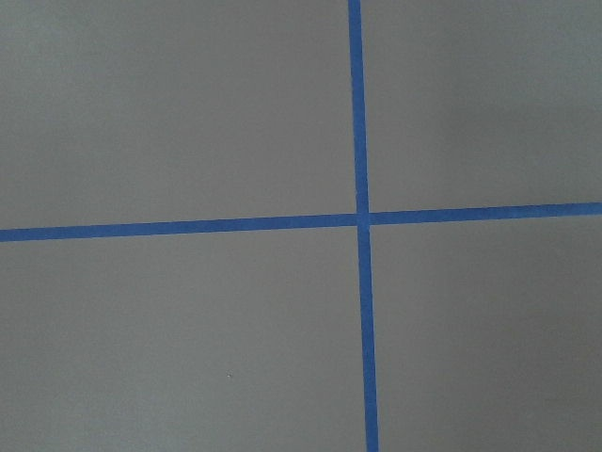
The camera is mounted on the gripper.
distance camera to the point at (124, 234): 36 centimetres.
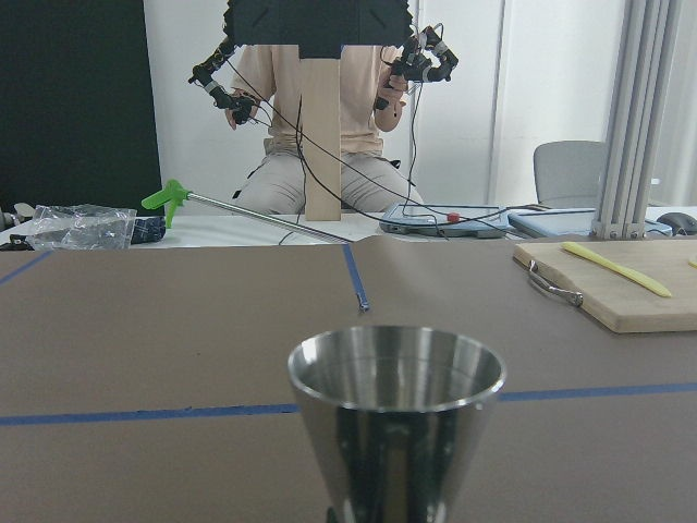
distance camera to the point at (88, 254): 68 centimetres.
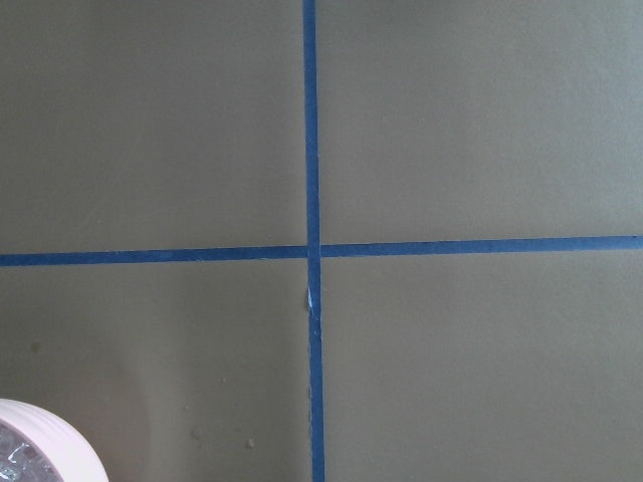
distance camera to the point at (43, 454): 27 centimetres.
